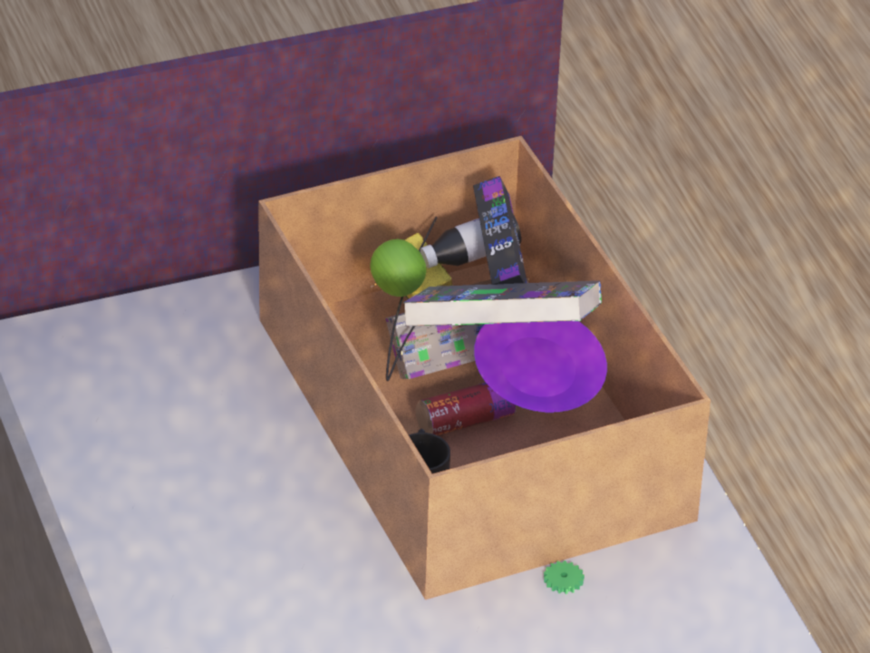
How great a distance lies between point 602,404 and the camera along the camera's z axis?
4.991 meters

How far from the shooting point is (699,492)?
478.7cm

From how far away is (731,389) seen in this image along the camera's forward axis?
594.9 centimetres

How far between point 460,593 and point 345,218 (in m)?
0.625

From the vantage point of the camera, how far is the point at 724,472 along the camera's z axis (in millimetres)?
5798

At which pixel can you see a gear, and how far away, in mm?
[564, 577], 4737 mm

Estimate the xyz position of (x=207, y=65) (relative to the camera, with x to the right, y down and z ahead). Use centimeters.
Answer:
(-31.5, -36.2, 497.0)

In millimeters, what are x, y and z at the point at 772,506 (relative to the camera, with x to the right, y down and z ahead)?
(541, 288, 5741)

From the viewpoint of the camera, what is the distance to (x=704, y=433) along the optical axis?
4716mm

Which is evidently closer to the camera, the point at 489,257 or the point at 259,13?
the point at 489,257

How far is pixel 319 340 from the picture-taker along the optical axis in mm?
4857

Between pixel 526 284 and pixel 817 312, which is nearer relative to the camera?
pixel 526 284

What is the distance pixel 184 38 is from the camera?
21.780 feet

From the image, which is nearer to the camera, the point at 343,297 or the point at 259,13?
the point at 343,297

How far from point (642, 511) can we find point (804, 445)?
3.727ft

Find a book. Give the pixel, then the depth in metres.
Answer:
[503,303], 4.730 metres

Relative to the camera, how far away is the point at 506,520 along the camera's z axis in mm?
4664

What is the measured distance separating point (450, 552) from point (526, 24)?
868 millimetres

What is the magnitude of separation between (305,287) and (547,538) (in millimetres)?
483
